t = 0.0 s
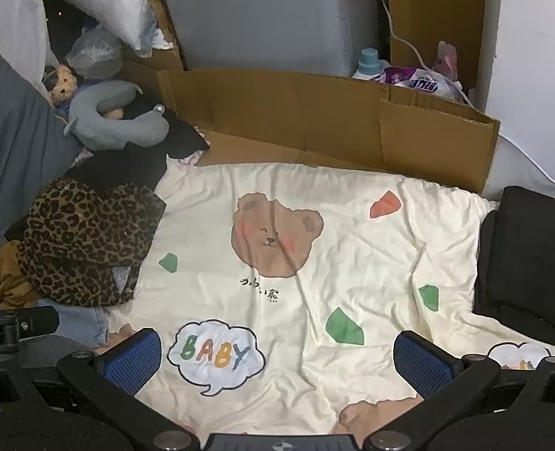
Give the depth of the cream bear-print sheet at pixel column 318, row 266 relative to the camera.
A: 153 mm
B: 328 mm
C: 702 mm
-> C
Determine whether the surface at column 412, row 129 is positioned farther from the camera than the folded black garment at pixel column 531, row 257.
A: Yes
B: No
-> A
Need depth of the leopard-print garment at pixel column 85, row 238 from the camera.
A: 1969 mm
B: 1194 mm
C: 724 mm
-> C
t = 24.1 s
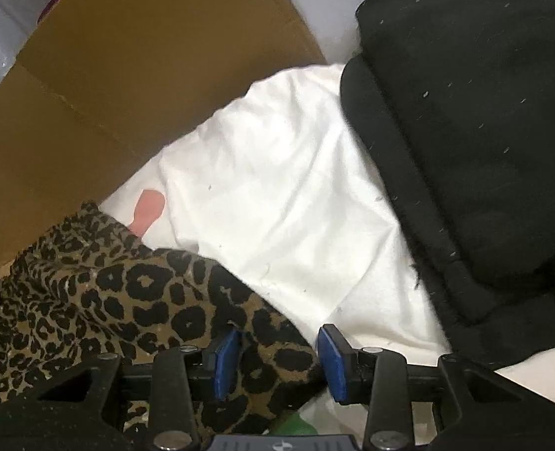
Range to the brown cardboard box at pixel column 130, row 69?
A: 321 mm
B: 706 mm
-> A
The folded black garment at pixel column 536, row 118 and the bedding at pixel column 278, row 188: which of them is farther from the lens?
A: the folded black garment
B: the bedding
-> B
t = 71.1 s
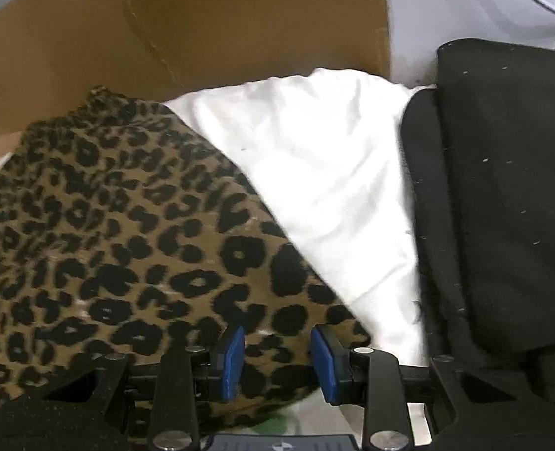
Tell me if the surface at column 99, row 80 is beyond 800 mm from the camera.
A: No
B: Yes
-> A
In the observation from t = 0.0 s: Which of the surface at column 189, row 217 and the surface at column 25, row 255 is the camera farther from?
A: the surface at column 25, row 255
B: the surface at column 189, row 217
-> B
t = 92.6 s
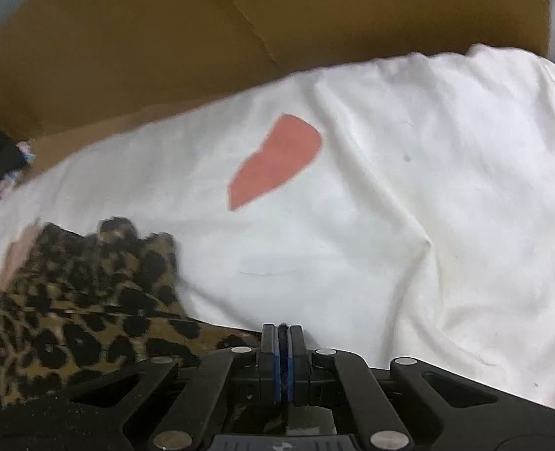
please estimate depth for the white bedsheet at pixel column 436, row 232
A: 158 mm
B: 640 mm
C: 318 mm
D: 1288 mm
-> A
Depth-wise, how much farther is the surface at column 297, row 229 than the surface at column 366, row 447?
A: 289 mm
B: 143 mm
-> B
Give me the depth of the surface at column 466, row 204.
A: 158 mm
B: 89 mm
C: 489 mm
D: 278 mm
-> A
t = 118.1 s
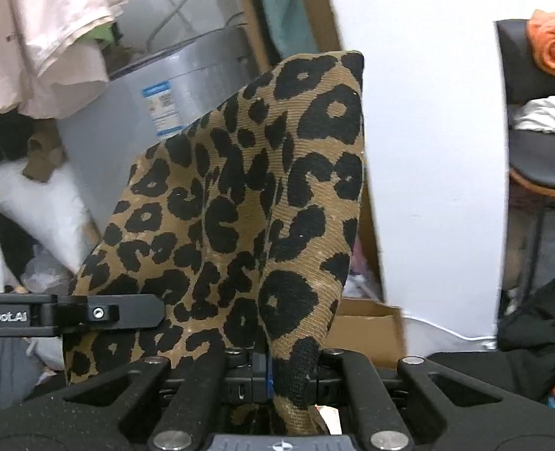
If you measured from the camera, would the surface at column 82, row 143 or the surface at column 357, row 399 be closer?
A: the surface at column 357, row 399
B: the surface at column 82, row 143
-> A
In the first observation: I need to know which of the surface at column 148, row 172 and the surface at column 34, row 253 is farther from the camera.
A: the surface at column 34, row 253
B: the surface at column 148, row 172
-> B
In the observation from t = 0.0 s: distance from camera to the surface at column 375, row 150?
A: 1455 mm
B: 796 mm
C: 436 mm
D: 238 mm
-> B
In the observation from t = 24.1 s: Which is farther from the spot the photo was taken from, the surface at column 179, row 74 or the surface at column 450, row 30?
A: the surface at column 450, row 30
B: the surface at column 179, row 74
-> B
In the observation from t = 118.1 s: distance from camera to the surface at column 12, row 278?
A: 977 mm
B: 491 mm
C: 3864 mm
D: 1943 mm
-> A
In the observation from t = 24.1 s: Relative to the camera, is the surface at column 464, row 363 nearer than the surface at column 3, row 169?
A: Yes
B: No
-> A
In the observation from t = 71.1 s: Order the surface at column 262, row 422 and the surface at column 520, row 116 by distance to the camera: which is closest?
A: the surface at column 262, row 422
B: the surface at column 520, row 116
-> A
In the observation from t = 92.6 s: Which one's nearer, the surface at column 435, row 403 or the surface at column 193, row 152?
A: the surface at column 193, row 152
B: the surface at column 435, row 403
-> B
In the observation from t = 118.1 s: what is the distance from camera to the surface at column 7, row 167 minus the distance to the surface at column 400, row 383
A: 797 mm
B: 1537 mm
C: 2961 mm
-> A
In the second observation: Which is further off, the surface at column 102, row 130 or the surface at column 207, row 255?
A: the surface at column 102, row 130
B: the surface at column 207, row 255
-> A
